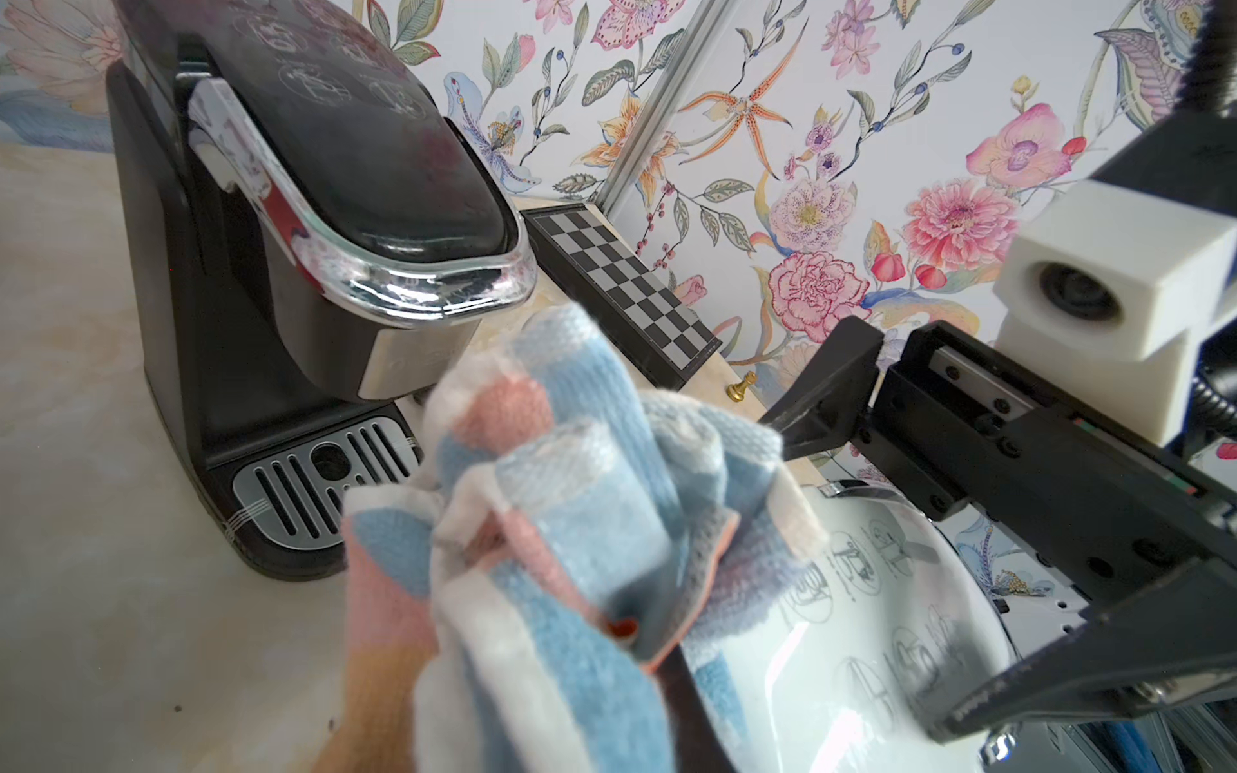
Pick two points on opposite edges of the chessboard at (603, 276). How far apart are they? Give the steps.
Actual size ≈ 31.1 cm
Opposite edges: (539, 209), (695, 371)
Apparent size = √((695 − 539)² + (371 − 209)²) = 225 px
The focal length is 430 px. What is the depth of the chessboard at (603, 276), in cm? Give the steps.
Distance = focal length × actual size / apparent size = 430 × 31.1 / 225 = 59.4 cm
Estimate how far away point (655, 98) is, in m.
0.778
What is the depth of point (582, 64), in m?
0.638
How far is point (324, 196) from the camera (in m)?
0.136
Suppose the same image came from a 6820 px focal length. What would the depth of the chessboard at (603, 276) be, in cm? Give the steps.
Distance = focal length × actual size / apparent size = 6820 × 31.1 / 225 = 942.7 cm
